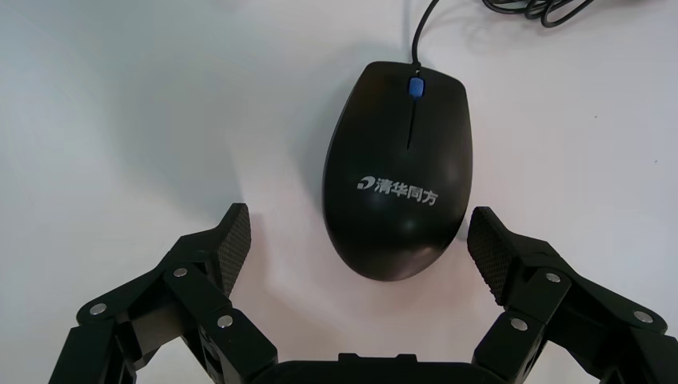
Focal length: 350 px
**Is the breadth of the black mouse near (399,163) smaller than 10 cm? True or false?**
True

**Can you tell how far the black mouse near (399,163) is from the camera? In cm, please. No need to be exact.**
14

